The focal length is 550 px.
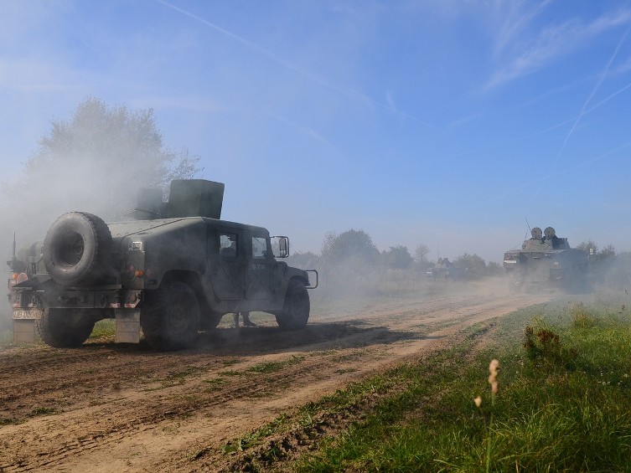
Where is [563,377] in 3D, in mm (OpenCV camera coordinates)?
(2571, 1460, 5660)

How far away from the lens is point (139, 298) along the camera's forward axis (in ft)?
27.6

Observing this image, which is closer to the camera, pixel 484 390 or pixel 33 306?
pixel 484 390

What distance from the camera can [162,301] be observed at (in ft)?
28.6

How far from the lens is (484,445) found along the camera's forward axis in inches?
130

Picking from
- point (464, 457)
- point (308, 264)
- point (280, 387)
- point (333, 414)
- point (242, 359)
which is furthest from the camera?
point (308, 264)

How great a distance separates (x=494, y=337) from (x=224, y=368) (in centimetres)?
549

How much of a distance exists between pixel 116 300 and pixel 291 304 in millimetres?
4466

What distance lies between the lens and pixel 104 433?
170 inches

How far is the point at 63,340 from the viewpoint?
9311mm

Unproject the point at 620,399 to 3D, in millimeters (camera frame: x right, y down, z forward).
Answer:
(2674, 1433, 4774)

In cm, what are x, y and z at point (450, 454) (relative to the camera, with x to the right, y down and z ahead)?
(82, 132, 333)

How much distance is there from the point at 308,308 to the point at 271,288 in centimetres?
152

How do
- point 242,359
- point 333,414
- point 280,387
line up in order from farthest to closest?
point 242,359, point 280,387, point 333,414

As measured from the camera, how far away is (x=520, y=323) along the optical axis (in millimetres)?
13022

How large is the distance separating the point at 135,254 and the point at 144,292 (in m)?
0.62

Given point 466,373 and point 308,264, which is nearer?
point 466,373

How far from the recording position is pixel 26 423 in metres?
4.68

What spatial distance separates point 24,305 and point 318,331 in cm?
574

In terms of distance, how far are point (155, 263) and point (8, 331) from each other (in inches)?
236

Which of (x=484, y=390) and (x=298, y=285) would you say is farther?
(x=298, y=285)

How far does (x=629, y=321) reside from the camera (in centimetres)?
1131

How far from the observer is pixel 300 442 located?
156 inches
